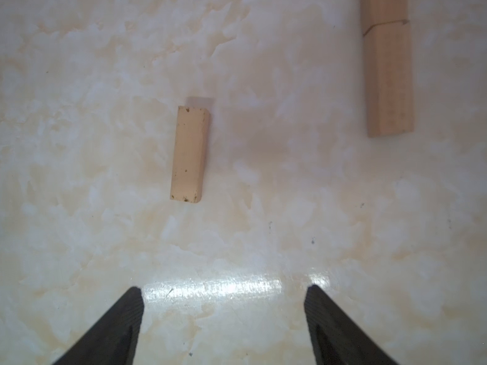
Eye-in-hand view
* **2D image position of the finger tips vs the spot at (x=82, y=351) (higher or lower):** Higher.
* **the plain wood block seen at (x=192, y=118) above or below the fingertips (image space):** Above.
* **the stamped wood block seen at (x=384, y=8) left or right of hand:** Right.
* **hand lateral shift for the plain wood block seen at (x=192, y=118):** Left: 2.4 centimetres.
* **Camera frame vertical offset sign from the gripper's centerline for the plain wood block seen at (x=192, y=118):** Up.
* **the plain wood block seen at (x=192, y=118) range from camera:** 17.5 centimetres.
